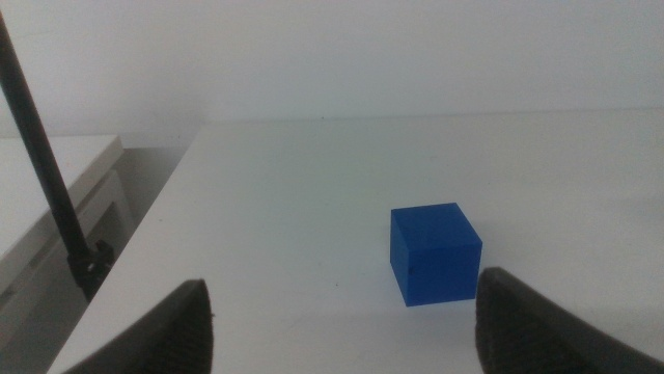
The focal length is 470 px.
Relative to the hand, does the blue cube fall on the left or right?
=> right
Along the direction of approach, how far does the dark pole lie ahead of the tips in centimetres?
=> 31.9 cm
How big is the sideways gap from the hand to the dark pole, and which way in centimetres?
=> left: 25.2 cm
